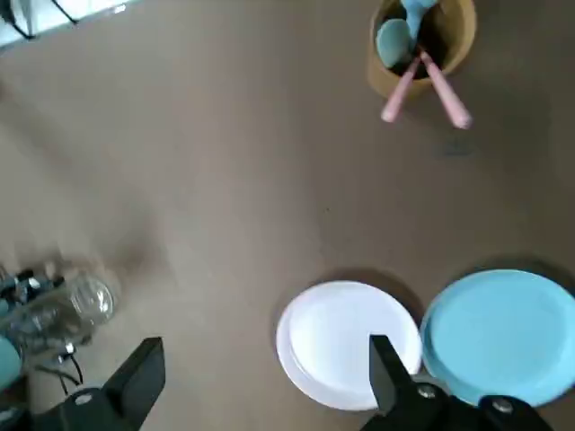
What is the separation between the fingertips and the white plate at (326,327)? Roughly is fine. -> It measures 33cm.
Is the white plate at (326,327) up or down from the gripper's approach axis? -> It's down in the gripper's frame.
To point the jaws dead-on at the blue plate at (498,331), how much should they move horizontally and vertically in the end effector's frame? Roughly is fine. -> Move the gripper 26cm to the right and 12cm down.
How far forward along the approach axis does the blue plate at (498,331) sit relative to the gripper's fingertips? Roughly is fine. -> Still 26cm.
